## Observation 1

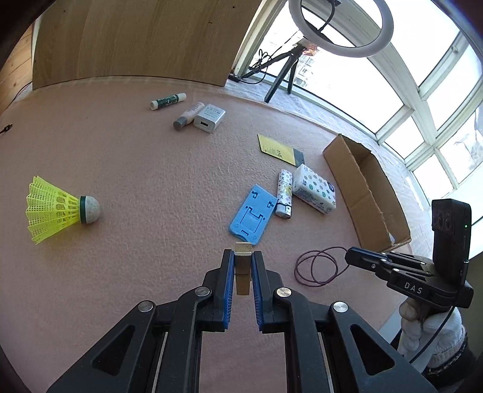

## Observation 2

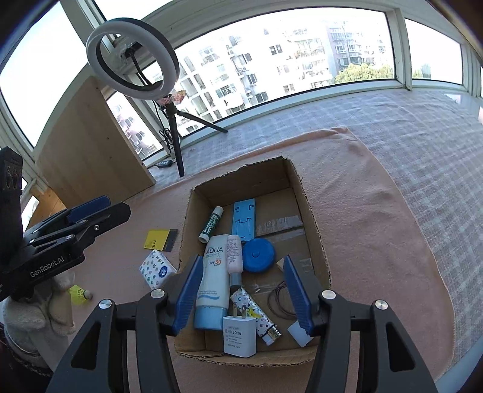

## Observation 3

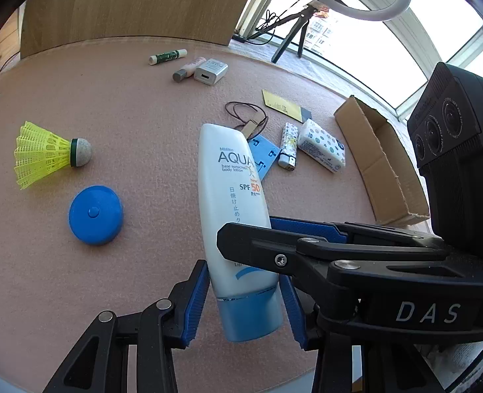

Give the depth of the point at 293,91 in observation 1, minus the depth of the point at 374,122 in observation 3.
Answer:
145 millimetres
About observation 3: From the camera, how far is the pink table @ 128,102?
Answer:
206 millimetres
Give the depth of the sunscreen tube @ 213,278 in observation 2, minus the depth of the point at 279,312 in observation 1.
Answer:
158 millimetres
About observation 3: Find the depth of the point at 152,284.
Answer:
139 millimetres
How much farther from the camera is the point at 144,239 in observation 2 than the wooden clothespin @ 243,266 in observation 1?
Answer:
268 millimetres
